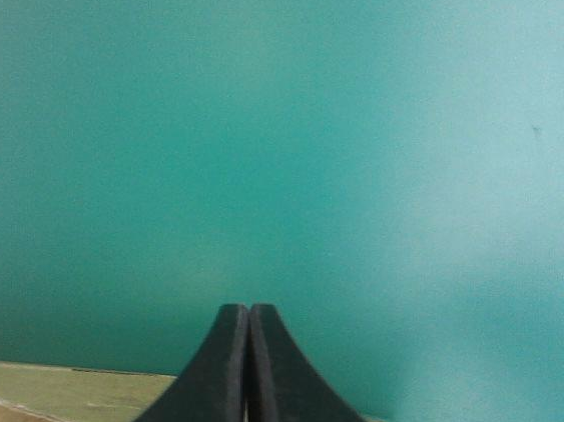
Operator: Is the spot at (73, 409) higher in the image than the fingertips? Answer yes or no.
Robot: no
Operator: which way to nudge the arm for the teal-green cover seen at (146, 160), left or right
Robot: left
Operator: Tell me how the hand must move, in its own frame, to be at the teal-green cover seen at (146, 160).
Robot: left by 7.3 cm, then down by 2.2 cm, then forward by 25.4 cm
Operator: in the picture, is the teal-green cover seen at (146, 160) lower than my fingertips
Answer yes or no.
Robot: no
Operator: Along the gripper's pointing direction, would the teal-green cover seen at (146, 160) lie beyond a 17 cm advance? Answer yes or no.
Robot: yes
